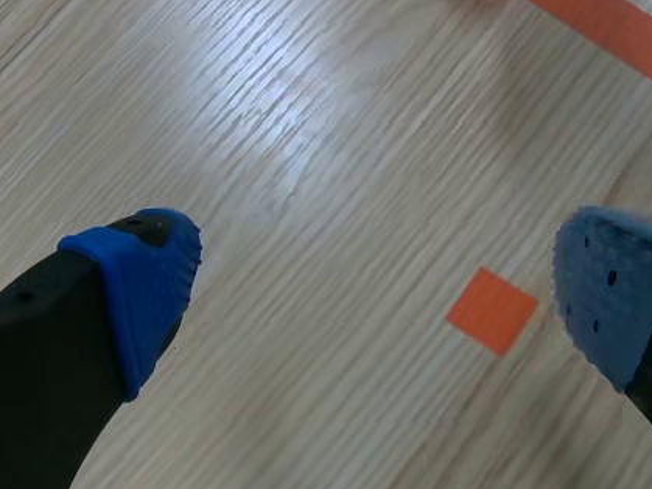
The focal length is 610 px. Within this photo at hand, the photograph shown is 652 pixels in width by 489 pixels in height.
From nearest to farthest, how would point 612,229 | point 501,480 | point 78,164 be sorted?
point 612,229 → point 501,480 → point 78,164

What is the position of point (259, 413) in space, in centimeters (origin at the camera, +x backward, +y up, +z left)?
(-17.6, -4.8, 1.9)

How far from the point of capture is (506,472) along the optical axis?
169mm

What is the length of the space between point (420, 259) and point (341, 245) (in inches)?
0.94

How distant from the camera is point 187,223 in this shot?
0.12 meters

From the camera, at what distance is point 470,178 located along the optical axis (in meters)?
0.18

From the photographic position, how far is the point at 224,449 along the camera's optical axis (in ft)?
0.57

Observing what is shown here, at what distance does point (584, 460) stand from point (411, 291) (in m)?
0.07

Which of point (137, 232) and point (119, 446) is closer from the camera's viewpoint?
point (137, 232)

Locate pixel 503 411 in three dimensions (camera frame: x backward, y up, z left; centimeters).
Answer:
(-17.2, -4.6, -4.9)

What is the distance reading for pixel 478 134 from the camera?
7.36 inches

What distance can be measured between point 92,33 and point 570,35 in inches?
6.16

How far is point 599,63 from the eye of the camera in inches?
7.45

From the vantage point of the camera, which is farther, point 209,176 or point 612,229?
point 209,176

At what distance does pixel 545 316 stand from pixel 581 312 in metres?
0.06

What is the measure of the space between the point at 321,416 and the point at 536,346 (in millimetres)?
64

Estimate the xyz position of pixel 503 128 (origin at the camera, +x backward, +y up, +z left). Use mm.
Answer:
(-187, 36, -55)

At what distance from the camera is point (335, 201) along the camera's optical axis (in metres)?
0.18

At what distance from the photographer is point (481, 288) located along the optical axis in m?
0.18

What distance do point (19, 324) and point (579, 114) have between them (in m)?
0.17

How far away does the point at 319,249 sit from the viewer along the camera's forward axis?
18.3 cm

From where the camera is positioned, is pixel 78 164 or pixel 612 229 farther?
pixel 78 164

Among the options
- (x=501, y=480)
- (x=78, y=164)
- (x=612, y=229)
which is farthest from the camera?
(x=78, y=164)
